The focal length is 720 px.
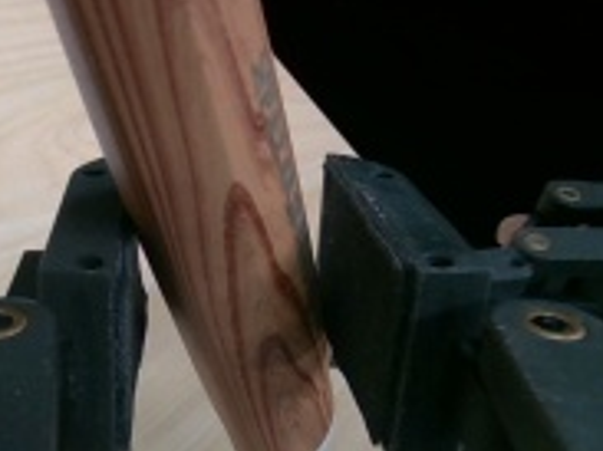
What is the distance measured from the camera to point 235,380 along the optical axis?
9.9 centimetres

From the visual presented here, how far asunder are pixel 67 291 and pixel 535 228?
11.9 centimetres

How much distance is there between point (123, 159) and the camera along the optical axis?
3.22 inches

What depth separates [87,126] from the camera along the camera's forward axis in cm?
29.5

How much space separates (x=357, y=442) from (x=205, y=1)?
0.831ft

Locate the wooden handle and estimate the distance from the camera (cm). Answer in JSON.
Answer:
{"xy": [196, 136], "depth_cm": 8.0}

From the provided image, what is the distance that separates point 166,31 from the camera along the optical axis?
73 mm

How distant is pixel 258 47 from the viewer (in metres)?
0.082

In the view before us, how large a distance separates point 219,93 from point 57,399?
37mm

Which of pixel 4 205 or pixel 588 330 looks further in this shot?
pixel 4 205

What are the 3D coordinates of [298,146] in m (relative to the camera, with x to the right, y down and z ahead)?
(-0.003, -0.046, 0.423)

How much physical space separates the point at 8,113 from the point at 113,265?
0.699 ft

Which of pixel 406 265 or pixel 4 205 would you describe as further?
pixel 4 205

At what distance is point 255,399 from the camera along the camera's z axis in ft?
0.330

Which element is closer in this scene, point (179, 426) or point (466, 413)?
point (466, 413)

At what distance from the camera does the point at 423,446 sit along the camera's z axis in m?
0.090

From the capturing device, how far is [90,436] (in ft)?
0.262

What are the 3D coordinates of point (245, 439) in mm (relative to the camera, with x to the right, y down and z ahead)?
(-9, 32, 106)
